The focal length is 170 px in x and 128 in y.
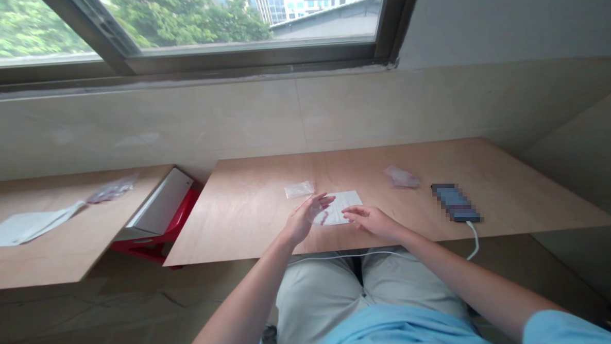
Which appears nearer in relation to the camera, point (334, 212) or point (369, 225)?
point (369, 225)

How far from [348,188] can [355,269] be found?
0.339m

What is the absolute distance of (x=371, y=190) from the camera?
55.2 centimetres

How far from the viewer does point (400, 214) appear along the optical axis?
1.549 ft

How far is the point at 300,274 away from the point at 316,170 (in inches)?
17.02

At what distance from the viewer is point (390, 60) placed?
1.546ft

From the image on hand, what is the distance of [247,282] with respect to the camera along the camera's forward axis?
30.2cm

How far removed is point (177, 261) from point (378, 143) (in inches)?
33.56

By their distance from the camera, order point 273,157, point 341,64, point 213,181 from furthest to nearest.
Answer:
point 273,157 > point 213,181 > point 341,64

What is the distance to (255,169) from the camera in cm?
71.9

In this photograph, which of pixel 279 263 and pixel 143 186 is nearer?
pixel 279 263

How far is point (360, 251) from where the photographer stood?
21.05 inches

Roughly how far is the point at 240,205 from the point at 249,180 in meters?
0.137

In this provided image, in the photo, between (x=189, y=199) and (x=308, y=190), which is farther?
(x=189, y=199)

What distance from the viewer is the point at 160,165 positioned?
0.819m

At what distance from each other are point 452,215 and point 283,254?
472 mm

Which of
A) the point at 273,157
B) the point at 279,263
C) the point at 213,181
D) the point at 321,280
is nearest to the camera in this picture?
the point at 279,263

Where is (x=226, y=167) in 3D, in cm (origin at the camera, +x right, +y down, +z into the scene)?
(-33.3, -2.6, 74.6)

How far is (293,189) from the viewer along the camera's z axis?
590mm

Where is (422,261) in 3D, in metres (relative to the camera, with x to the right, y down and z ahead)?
(0.227, 0.232, 0.304)

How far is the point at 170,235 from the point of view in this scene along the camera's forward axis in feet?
2.321

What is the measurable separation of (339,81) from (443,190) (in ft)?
1.837

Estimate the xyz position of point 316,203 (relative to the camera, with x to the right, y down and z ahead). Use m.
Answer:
(0.027, 0.105, 0.413)
